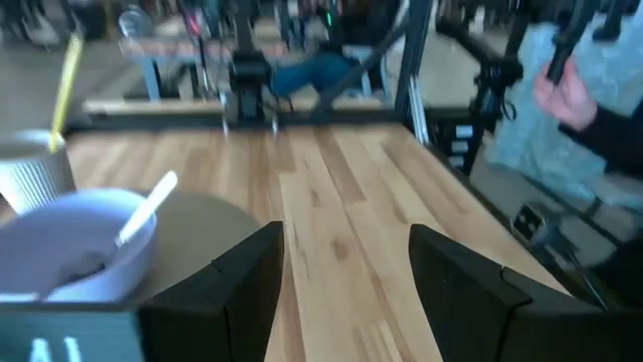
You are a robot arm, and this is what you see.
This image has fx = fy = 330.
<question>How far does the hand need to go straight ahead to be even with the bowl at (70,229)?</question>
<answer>Around 22.8 cm</answer>
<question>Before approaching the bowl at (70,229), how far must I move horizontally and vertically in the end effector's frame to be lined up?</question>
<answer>Left by 29.8 cm / down by 11.7 cm</answer>
